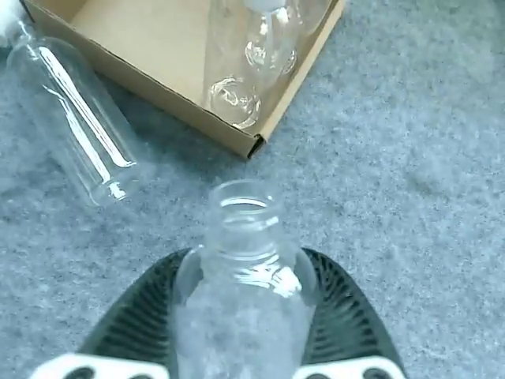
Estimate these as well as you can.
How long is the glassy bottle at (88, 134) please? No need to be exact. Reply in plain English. I'd put the glassy bottle at (88, 134) at 121 millimeters.
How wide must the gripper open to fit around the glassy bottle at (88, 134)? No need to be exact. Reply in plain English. Best guess: 45 millimeters.
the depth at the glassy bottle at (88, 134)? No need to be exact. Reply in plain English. Maybe 215 millimeters.
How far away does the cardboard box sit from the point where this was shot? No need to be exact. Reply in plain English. I'd estimate 235 millimeters.
